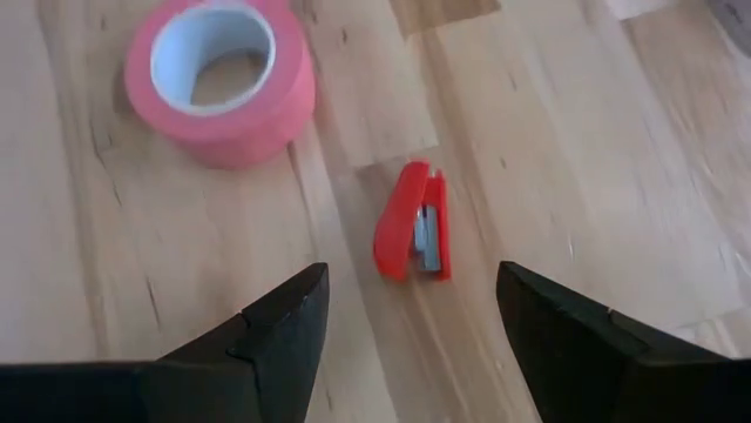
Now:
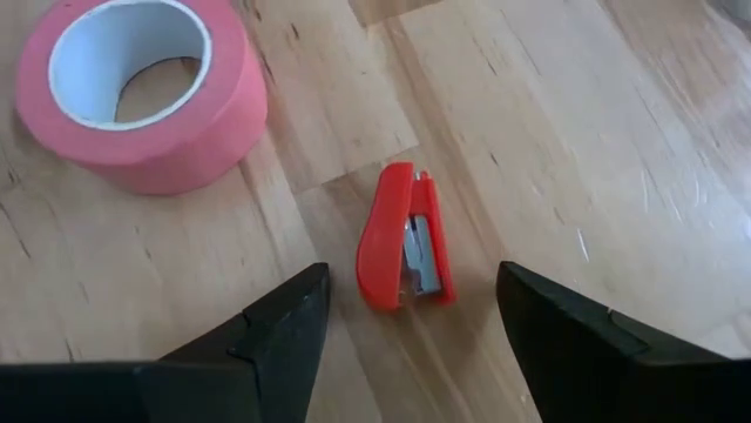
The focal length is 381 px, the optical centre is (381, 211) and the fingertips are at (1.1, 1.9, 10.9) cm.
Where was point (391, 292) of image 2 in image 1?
[399, 266]
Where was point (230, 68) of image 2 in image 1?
[288, 72]
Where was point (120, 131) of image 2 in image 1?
[200, 115]
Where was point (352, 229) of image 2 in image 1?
[374, 212]
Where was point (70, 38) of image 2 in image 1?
[168, 34]
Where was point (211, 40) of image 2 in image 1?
[276, 47]
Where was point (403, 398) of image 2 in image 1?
[399, 353]
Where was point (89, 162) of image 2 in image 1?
[174, 137]
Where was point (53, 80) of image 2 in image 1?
[153, 67]
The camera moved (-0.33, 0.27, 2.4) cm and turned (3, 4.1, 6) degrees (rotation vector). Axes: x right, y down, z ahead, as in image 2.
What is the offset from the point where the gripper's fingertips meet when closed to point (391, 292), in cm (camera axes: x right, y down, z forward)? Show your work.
Same point in image 1: (399, 266)
Lens distortion: small
Corrected for the turn = (399, 266) rotated by (-3, -4.1, -6) degrees = (379, 286)
Shift in x = 379 - 391 = -12 px
Pixels from centre = 379 - 381 = -2 px
Depth = (focal length * move right - pixels from centre * move ahead) / shift = (381 * (-0.33) - (-2) * 2.4) / (-12) = (-125.73 - (-4.8)) / (-12) = -120.93 / (-12) = 10.1 cm
Right of the camera = (x - centre x) * depth / focal length = (391 - 381) * 10.1 / 381 = 0.3 cm
Down from the camera = (y - centre y) * depth / focal length = (292 - 211) * 10.1 / 381 = 2.1 cm
From the fingertips = (right, down, depth) - fingertips = (0.3, 2.1, 10.1) - (1.1, 1.9, 10.9) = (-0.8, 0.2, -0.8) cm
Between the fingers? yes
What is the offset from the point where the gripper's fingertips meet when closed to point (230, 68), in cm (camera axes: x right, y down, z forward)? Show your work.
Same point in image 1: (288, 72)
Lens distortion: small
Corrected for the turn = (288, 72) rotated by (-3, -4.1, -6) degrees = (247, 103)
Shift in y = 103 - 68 = 35 px
Pixels from centre = 103 - 211 = -108 px
Depth = (focal length * move down - pixels from centre * move ahead) / shift = (381 * 0.27 - (-108) * 2.4) / 35 = (102.87 - (-259.2)) / 35 = 362.07 / 35 = 10.3 cm
Right of the camera = (x - centre x) * depth / focal length = (230 - 381) * 10.3 / 381 = -4.1 cm
Down from the camera = (y - centre y) * depth / focal length = (68 - 211) * 10.3 / 381 = -3.9 cm
From the fingertips = (right, down, depth) - fingertips = (-4.1, -3.9, 10.3) - (1.1, 1.9, 10.9) = (-5.2, -5.8, -0.6) cm
Between the fingers? no
